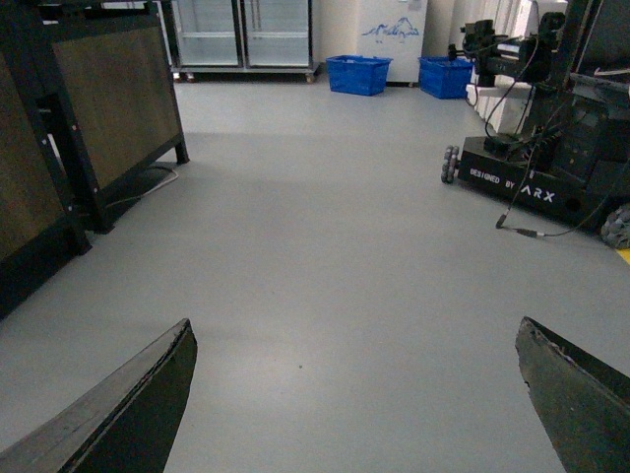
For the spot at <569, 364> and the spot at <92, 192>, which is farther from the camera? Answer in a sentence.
The spot at <92, 192> is more distant.
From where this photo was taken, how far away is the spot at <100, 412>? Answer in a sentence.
I'd estimate 0.067 meters.
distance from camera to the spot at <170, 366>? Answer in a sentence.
It's about 0.084 meters away.
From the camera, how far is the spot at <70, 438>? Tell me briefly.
Estimated at 0.062 meters.
